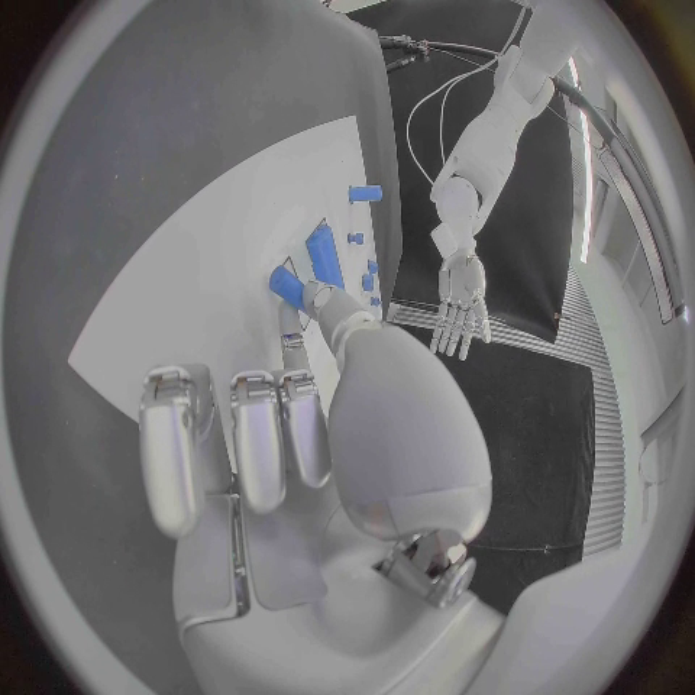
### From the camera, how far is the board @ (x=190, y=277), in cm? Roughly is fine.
9 centimeters from the camera.

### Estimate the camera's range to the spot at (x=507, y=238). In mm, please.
630 millimeters from the camera.

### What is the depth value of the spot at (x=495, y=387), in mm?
The spot at (x=495, y=387) sits about 787 millimeters away.

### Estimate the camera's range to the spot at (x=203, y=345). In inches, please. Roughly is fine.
Around 4 inches.

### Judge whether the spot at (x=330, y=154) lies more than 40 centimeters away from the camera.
no

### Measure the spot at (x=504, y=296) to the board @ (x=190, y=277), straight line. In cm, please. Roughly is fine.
Estimated: 121 centimeters.

